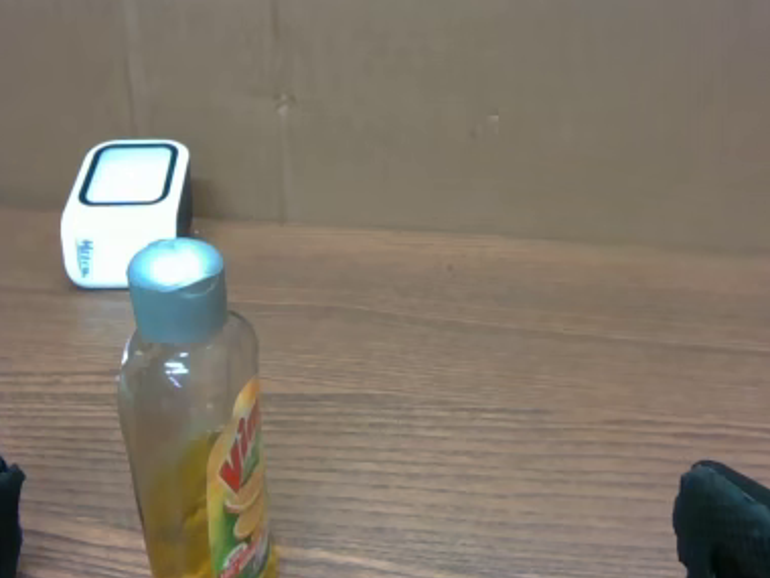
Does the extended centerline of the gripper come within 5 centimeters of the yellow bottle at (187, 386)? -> no
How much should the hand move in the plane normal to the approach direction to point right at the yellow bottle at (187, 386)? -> left by 5.8 centimeters / down by 5.9 centimeters
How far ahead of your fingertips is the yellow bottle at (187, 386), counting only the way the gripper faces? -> roughly 10.5 centimeters
